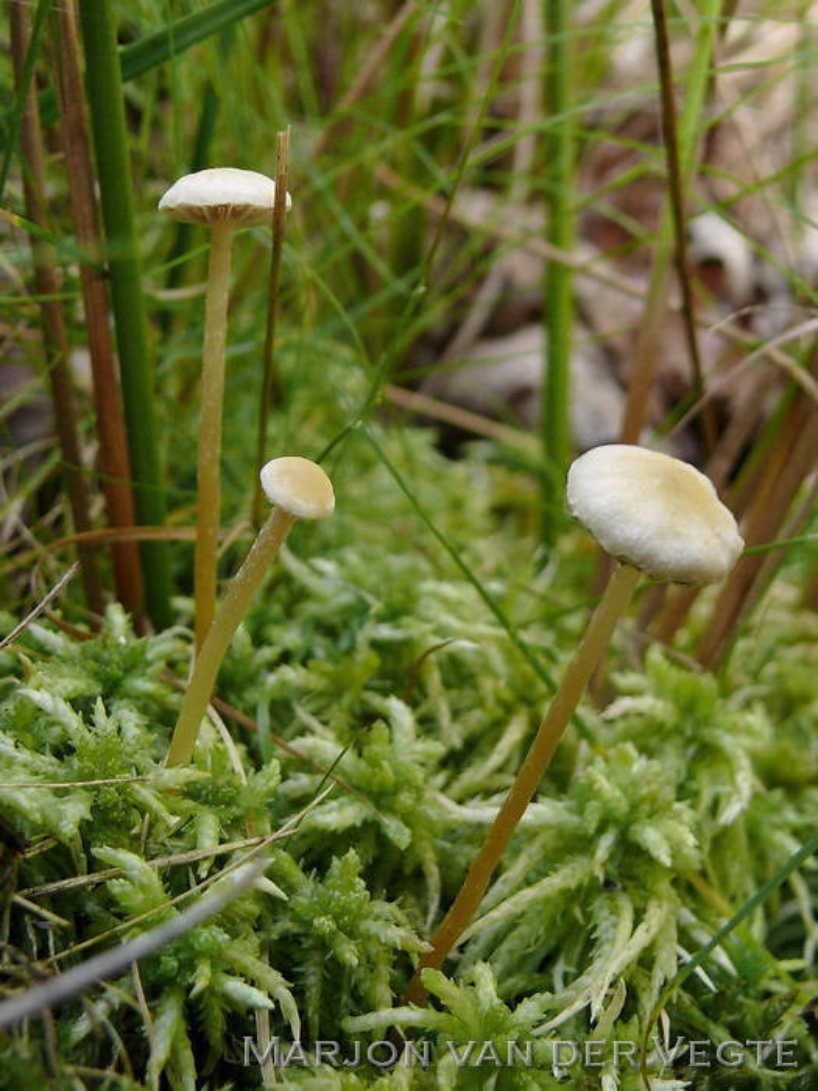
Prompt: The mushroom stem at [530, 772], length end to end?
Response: Approximately 4.8 centimeters

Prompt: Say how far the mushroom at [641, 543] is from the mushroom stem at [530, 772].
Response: Approximately 2.8 centimeters

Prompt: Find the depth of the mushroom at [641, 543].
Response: Approximately 10.2 centimeters

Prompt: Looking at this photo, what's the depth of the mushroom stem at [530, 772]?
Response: Approximately 11.5 centimeters

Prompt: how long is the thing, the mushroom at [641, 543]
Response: Approximately 5.4 centimeters

